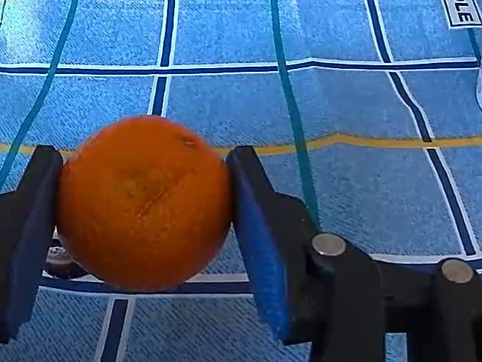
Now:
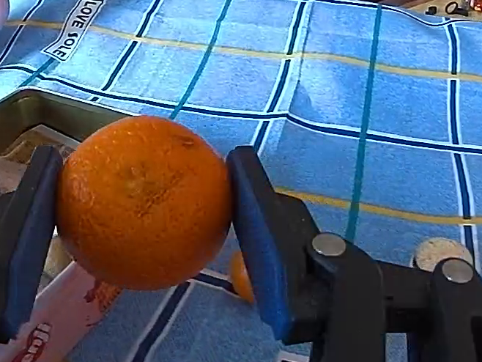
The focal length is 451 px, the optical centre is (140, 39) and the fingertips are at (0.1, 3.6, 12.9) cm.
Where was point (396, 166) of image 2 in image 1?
[81, 100]
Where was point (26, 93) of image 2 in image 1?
out of view
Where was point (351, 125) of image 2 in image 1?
[41, 61]
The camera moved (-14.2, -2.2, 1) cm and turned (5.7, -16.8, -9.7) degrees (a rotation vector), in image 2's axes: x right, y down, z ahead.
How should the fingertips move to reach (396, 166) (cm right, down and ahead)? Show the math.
Match in image 1: (81, 100)
Lens distortion: too large to triangulate
Depth by eye: about 26.8 cm
Right of the camera: about 17.8 cm
Down from the camera: about 8.8 cm
Offset = (right, down, depth) - fingertips = (17.8, 8.8, 26.8) - (0.1, 3.6, 12.9) = (17.7, 5.2, 13.9) cm
Between the fingers? no
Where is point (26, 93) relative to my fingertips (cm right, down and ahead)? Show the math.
Match in image 1: out of view, so can't triangulate
Depth by eye: about 33.5 cm
Right of the camera: about -8.8 cm
Down from the camera: about 4.1 cm
Offset = (right, down, depth) - fingertips = (-8.8, 4.1, 33.5) - (0.1, 3.6, 12.9) = (-8.9, 0.5, 20.6) cm
Between the fingers? no
